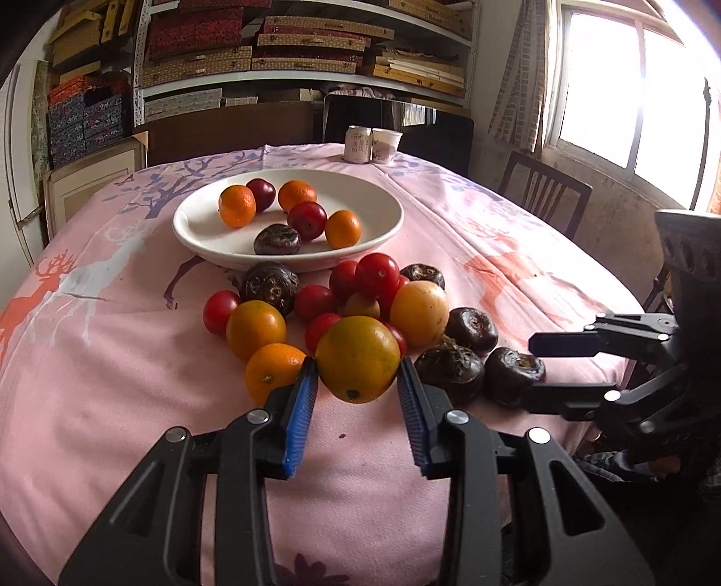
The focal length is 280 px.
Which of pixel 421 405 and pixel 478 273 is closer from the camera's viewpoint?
pixel 421 405

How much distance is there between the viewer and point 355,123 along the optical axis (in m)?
1.180

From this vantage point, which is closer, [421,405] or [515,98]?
[421,405]

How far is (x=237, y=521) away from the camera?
39mm

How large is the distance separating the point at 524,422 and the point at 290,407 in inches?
5.12

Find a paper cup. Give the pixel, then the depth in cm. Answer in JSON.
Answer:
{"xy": [385, 145], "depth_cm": 59.3}

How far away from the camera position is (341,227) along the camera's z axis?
24.7cm

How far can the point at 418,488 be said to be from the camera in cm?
10.1

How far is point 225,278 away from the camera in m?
0.224

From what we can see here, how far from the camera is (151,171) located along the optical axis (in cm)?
51.0

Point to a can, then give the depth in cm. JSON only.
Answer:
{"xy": [357, 144], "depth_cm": 58.4}

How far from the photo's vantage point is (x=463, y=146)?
4.790 ft

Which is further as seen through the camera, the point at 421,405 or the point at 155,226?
the point at 155,226

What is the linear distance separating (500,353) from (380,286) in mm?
87

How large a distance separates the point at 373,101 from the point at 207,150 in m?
0.843

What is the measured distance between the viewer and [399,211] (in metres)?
0.292

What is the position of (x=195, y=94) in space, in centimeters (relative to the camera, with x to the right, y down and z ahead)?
(-76.1, -95.1, 87.8)

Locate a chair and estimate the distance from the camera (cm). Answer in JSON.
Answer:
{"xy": [545, 194], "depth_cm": 79.5}

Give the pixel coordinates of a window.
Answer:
[631,90]

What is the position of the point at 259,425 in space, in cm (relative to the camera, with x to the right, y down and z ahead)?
(-2.9, 3.8, 7.2)

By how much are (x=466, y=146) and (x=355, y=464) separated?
182.8 cm
